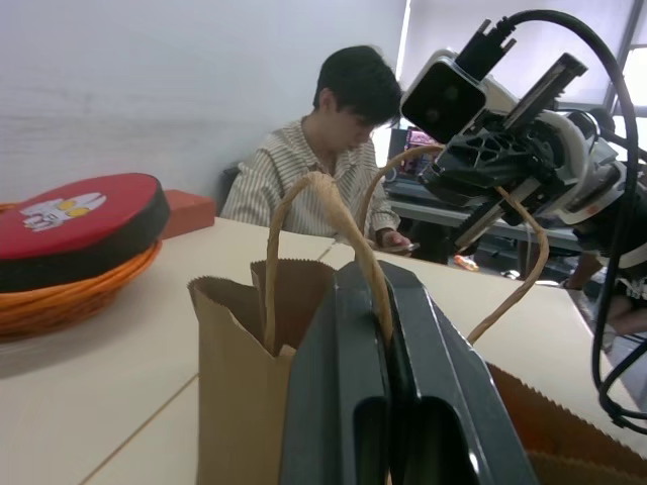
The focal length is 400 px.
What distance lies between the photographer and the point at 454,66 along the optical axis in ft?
0.77

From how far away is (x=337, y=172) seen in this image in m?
0.96

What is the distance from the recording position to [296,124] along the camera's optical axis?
3.139ft

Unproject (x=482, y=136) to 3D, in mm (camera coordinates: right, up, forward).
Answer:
(91, 62, 224)

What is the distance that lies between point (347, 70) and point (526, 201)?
0.73 metres

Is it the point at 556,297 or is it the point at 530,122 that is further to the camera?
the point at 556,297

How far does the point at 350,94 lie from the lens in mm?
870

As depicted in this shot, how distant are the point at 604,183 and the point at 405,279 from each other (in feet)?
0.87

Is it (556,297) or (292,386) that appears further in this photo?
(556,297)

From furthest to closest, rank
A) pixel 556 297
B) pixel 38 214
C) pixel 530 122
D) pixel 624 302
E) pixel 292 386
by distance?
pixel 556 297
pixel 38 214
pixel 624 302
pixel 530 122
pixel 292 386

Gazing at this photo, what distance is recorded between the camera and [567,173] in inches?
9.00

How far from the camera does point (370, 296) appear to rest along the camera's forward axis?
71mm

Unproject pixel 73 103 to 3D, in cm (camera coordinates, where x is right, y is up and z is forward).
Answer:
(-45.7, 26.4, 73.0)

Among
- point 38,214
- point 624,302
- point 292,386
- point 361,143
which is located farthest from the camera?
point 361,143

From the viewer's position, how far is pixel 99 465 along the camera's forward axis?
0.28 m

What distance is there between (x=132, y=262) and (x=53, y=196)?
0.563ft

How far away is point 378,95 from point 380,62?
7.7 cm

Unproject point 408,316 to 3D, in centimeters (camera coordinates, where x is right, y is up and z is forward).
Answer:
(1.5, -1.2, 6.7)

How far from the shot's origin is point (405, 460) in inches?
2.45

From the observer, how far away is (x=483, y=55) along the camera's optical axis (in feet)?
0.75

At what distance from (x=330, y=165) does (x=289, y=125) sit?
0.14m

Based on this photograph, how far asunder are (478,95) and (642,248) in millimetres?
170

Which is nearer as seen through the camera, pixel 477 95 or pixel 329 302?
pixel 329 302
